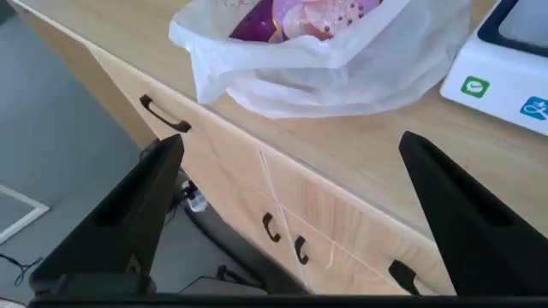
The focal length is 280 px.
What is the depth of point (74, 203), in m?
1.393
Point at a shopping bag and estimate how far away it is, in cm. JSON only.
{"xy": [343, 69], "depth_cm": 22.1}
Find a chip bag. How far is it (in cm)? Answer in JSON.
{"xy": [291, 17], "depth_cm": 21.3}
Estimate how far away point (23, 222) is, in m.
1.326
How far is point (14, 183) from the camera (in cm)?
153.9
